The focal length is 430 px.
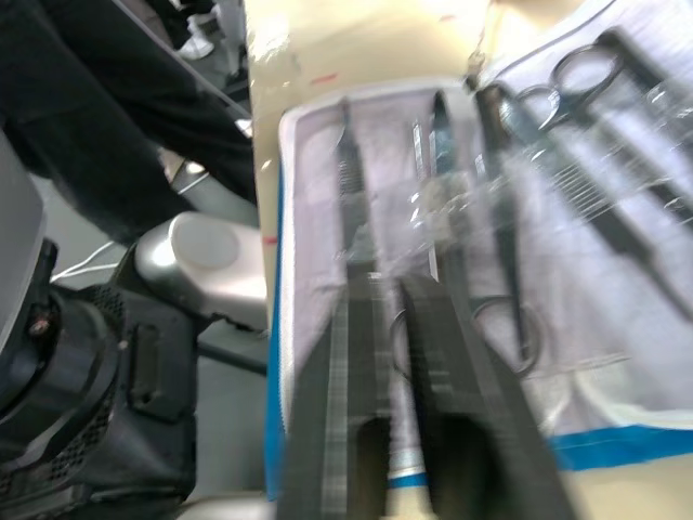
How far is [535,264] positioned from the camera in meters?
0.126

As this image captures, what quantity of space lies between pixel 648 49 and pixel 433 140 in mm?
93

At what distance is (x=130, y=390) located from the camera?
23.8 cm

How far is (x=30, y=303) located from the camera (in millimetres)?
210

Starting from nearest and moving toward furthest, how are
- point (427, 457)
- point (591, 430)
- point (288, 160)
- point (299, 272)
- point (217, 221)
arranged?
1. point (427, 457)
2. point (591, 430)
3. point (299, 272)
4. point (288, 160)
5. point (217, 221)

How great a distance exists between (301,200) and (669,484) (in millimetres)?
136

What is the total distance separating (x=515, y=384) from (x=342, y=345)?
0.088ft

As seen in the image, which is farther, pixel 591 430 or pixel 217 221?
pixel 217 221

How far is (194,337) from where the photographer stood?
1.075 feet

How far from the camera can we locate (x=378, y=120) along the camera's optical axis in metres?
0.182

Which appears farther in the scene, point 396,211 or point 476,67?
point 476,67

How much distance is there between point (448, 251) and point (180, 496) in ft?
0.771

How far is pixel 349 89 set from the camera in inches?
8.47

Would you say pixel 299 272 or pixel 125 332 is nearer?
pixel 299 272

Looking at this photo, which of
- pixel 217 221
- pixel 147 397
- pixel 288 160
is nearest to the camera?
pixel 288 160

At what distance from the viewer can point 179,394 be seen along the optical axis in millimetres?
264

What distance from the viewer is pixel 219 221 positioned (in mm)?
385

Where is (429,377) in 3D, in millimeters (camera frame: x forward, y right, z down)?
(63, 12, 18)

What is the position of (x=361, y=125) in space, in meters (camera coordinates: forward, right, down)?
(0.183, 0.006, -0.055)

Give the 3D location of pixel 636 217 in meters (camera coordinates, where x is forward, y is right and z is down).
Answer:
(0.117, 0.080, -0.010)

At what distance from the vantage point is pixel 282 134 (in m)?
0.199

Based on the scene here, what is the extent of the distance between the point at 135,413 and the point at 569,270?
0.229 meters

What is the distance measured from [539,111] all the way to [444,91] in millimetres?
39
